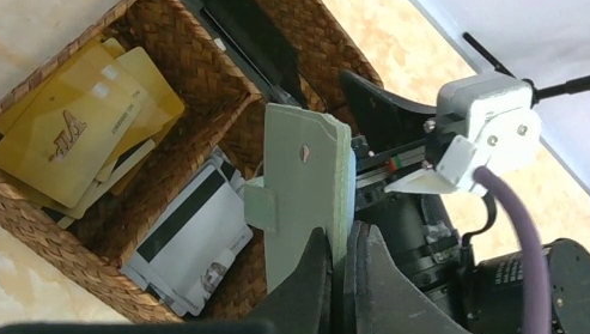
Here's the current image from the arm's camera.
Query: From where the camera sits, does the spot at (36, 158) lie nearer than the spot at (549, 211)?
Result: yes
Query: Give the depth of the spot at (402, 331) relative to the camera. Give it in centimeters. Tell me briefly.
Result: Around 7.6 cm.
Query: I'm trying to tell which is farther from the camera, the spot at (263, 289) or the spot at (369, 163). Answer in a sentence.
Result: I'd go with the spot at (263, 289).
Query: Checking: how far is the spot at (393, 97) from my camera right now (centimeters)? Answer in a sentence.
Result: I'd say 34.3 cm.
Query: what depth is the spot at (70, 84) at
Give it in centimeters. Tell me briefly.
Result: Somewhere near 34.3 cm.
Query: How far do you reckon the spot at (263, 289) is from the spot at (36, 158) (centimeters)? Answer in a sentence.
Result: I'd say 16.2 cm.
